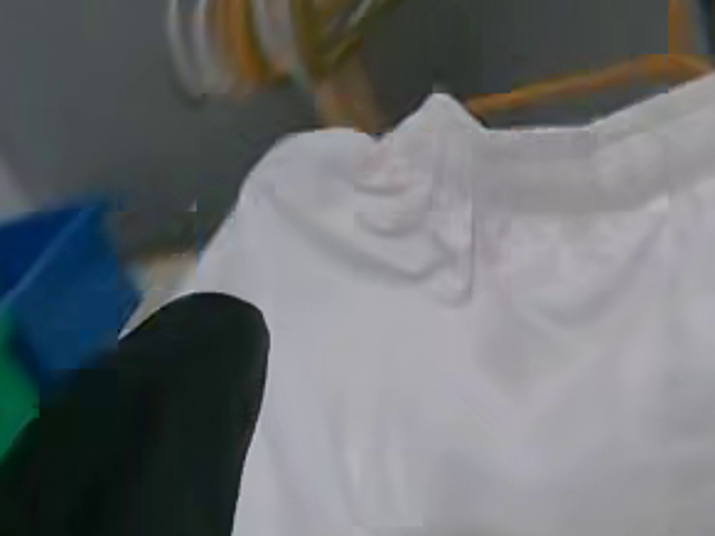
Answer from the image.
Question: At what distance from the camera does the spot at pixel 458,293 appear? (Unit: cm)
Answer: 26.5 cm.

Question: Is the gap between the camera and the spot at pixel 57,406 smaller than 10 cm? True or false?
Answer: True.

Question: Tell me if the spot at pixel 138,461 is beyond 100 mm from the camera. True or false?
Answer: False.

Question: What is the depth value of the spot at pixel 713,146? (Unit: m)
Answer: 0.223 m.

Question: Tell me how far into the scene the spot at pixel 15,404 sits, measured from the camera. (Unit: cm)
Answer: 60.6 cm.

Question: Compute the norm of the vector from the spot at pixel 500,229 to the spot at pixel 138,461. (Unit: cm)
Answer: 18.9 cm.

